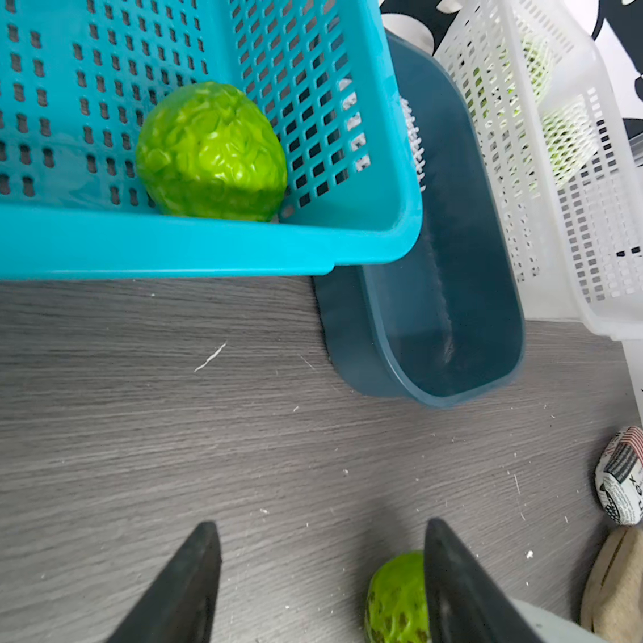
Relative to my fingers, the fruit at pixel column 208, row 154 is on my left.
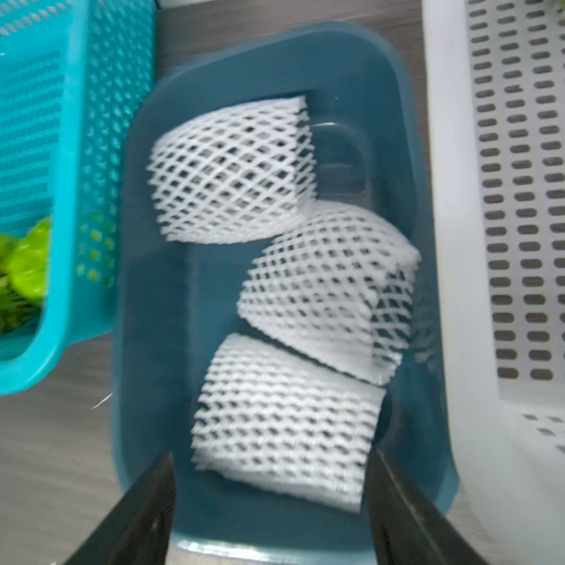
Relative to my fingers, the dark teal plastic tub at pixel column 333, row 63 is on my right.
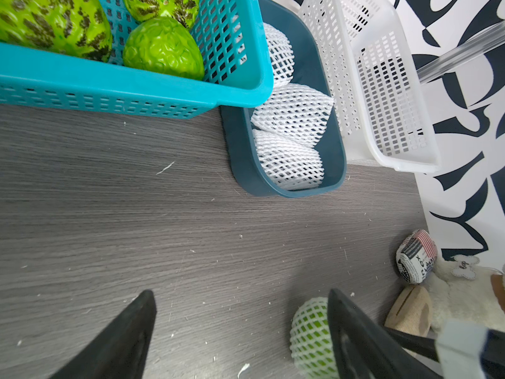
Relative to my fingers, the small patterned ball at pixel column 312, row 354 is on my right.
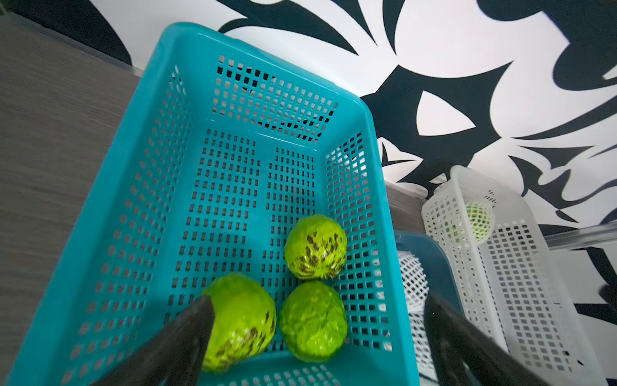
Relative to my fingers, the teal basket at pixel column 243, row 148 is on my left.
